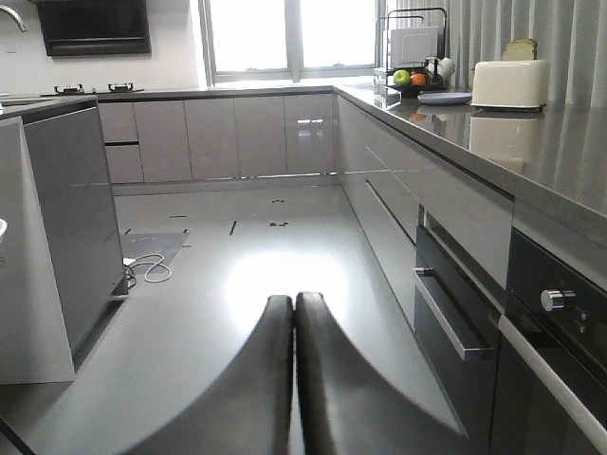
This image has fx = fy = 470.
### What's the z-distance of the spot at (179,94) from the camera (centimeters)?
367.2

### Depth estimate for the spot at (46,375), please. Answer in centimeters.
159.8

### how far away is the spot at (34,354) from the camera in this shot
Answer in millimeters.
1576

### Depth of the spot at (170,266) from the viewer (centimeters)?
247.6

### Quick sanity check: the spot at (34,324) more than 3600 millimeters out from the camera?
no

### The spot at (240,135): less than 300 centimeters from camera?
no

